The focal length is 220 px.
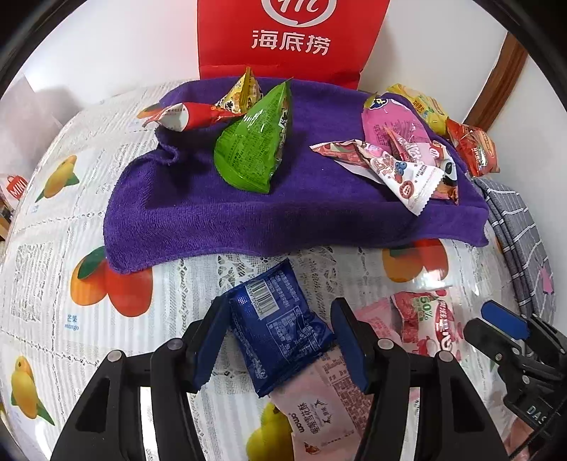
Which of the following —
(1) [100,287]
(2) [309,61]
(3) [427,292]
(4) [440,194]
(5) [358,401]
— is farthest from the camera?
(2) [309,61]

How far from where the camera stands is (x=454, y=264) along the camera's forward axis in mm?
162

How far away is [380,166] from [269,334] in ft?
0.463

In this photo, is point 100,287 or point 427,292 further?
point 427,292

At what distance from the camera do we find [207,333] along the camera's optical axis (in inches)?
3.25

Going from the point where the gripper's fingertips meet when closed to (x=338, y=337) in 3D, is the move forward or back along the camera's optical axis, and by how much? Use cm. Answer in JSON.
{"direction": "back", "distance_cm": 3.1}

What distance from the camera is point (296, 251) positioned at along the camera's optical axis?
0.142m

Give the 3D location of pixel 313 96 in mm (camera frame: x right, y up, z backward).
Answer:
(44, 191, -229)

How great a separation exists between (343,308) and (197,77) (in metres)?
0.408

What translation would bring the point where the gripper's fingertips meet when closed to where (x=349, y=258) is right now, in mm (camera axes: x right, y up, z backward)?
(49, 26, -15)

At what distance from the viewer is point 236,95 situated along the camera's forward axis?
0.486 feet

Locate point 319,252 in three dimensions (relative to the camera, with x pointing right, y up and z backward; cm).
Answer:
(2.6, -0.4, -14.4)

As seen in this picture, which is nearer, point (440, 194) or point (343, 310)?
point (343, 310)

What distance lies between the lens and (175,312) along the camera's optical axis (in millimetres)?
117

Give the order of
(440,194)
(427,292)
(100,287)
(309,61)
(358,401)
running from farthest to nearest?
(309,61)
(440,194)
(427,292)
(100,287)
(358,401)

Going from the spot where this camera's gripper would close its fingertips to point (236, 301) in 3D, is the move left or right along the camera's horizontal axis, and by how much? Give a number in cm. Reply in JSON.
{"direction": "left", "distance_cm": 2.4}

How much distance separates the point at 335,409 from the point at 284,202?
117 millimetres

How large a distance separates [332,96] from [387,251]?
0.216 meters

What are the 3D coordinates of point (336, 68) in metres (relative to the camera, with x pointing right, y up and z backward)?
(0.075, 0.236, -0.211)

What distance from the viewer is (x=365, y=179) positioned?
0.611 feet

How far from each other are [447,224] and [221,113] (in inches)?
8.33

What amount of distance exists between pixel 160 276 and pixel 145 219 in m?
0.040

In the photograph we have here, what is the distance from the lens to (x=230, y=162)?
0.149 meters

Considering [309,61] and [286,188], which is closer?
[286,188]

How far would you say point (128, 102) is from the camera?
0.227m

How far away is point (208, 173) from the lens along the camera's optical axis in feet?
0.539

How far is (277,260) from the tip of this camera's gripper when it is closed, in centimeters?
2.7
